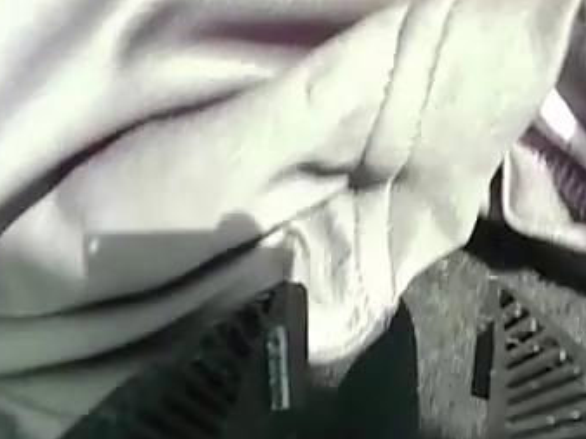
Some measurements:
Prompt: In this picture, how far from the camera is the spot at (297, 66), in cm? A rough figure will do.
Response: Around 15 cm.

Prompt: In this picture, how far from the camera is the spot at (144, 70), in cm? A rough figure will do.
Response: Around 15 cm.

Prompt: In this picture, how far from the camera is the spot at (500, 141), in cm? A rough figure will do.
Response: Around 15 cm.

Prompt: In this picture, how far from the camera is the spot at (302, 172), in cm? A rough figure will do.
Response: Around 16 cm.

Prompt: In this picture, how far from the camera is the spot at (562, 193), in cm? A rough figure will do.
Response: Around 16 cm.

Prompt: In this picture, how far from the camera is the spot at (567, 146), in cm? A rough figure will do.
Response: Around 16 cm.

